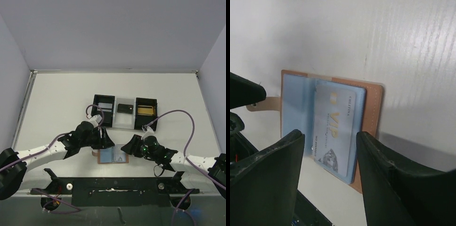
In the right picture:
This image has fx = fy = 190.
the holder seen at (293, 106) side-to-side offset relative to the gripper	5 cm left
distance from fingertips to the card seen at (336, 124)	4 cm
the holder seen at (293, 106) depth along approach from the jaw tips	8 cm
